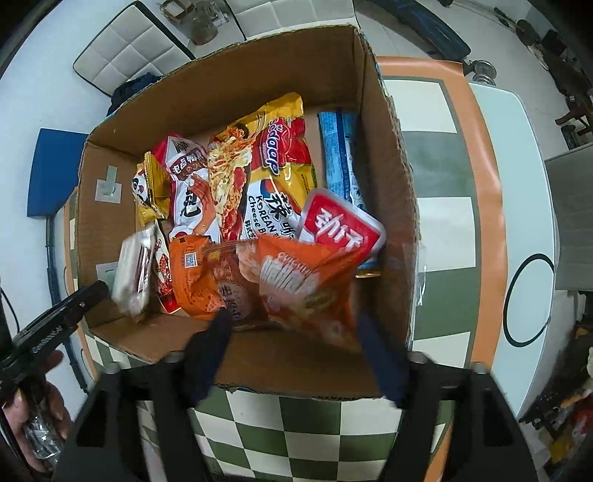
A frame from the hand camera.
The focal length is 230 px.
In this image, the depth of the spot at (x=381, y=112) is roughly 5 inches.
Of the spot at (x=480, y=326) and the spot at (x=208, y=336), the one in front from the camera's view is the spot at (x=208, y=336).
From where the picture was taken, the spot at (x=291, y=424) is about 10 inches away.
